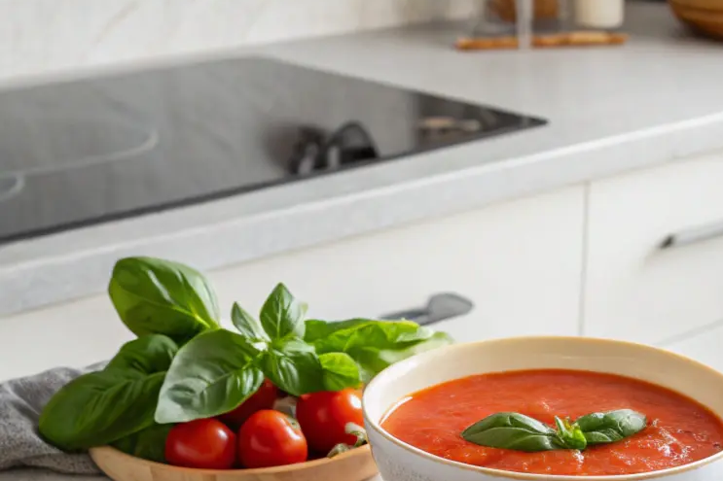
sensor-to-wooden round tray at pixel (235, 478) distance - 1.24 m
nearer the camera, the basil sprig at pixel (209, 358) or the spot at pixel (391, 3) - The basil sprig at pixel (209, 358)
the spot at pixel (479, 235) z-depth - 1.88 m
